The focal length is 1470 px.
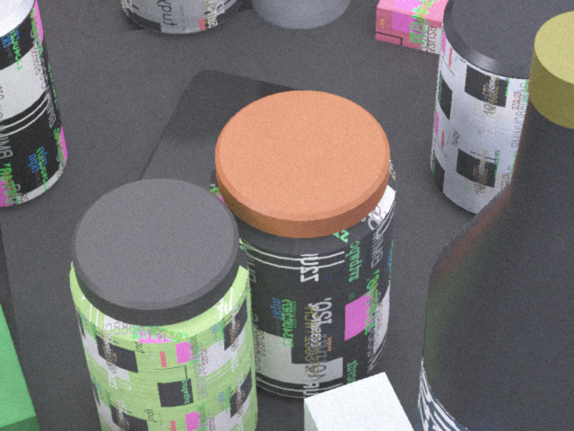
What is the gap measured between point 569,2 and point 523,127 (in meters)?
0.28

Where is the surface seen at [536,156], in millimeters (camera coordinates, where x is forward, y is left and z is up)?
(425, -72, 17)

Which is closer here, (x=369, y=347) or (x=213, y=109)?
(x=369, y=347)

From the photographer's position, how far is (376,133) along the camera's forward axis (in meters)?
0.61

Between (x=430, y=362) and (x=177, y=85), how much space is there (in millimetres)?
357

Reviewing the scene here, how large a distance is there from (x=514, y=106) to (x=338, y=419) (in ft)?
0.56

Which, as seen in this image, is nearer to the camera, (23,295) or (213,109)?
(23,295)

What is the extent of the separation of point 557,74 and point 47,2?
1.715ft

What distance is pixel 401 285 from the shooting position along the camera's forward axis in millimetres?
729

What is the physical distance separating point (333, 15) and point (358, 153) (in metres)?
0.26

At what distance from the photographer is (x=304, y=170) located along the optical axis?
0.60 meters

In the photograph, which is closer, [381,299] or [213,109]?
[381,299]

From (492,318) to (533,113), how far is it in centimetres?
7.7

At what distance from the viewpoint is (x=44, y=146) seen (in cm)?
74.6

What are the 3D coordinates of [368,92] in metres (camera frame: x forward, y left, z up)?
(0.814, -0.045, 0.068)

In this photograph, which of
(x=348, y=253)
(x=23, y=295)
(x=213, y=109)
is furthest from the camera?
(x=213, y=109)

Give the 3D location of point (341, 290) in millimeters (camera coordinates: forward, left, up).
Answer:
(622, -23, -32)

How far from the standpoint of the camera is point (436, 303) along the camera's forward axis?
19.16 inches

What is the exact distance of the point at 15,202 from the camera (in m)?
0.76

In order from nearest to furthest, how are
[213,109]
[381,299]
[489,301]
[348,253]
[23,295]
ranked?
[489,301] < [348,253] < [381,299] < [23,295] < [213,109]

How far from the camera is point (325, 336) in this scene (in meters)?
0.64

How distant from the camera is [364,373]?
0.69m

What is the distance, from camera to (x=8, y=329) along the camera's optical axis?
684 millimetres
